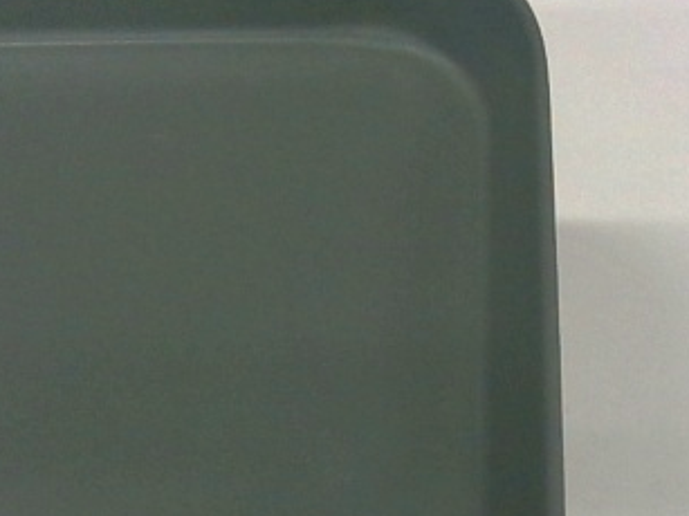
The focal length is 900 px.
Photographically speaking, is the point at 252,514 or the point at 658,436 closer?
the point at 252,514

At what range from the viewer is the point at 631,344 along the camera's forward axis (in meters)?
0.209

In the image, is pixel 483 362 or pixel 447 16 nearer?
pixel 483 362

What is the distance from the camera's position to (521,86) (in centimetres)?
13.5

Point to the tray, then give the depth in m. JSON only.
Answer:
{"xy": [102, 321], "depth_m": 0.133}

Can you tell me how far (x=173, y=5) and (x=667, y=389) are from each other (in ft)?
0.430

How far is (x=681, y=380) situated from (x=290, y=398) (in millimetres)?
117

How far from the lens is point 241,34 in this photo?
164 millimetres

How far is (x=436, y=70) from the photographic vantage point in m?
0.155

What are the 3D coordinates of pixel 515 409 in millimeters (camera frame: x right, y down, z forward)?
(21, 19, 109)

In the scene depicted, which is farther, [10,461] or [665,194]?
[665,194]

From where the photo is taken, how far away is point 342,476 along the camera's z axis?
11.3 centimetres

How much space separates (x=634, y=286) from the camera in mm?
221

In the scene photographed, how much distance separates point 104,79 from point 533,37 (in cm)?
7.4

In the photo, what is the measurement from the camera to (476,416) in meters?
0.116

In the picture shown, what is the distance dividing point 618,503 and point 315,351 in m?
0.093

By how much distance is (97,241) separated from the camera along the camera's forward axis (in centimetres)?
14.3

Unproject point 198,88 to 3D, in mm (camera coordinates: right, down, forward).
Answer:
(-24, -28, 159)
